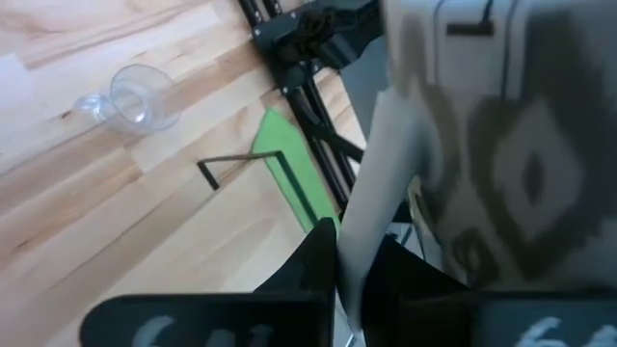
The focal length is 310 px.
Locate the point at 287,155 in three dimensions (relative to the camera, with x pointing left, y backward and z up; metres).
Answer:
(0.045, -0.593, 0.039)

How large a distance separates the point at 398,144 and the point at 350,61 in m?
0.46

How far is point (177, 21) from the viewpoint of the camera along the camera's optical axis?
1.462 ft

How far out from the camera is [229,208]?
0.33 metres

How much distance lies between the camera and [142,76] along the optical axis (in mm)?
408

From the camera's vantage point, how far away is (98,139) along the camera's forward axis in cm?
37.0

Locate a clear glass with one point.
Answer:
[145,94]

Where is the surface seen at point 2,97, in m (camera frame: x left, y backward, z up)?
(0.309, -0.309, 0.078)

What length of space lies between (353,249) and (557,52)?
6.0 cm

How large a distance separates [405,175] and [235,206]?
0.28 m

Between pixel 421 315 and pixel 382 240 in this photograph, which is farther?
pixel 382 240

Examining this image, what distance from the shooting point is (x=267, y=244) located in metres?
0.37

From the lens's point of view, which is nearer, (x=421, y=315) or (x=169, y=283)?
(x=421, y=315)

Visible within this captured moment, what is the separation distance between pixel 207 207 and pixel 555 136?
299 millimetres

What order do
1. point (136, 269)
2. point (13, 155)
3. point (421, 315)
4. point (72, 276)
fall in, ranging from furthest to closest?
point (72, 276) → point (13, 155) → point (136, 269) → point (421, 315)

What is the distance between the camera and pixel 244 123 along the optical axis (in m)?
0.53

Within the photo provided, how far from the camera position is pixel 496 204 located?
7.0 cm

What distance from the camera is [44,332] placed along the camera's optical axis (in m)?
0.33
